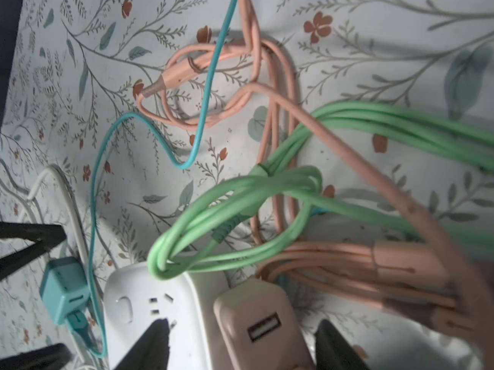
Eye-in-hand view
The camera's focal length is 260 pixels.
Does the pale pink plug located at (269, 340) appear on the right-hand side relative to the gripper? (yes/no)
Yes.
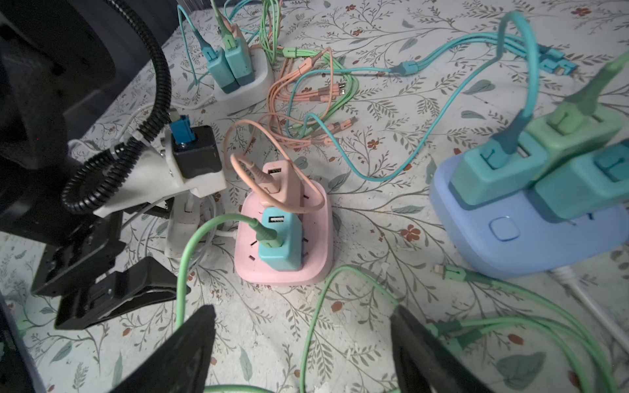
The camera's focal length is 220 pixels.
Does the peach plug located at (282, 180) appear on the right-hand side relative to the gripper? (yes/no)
No.
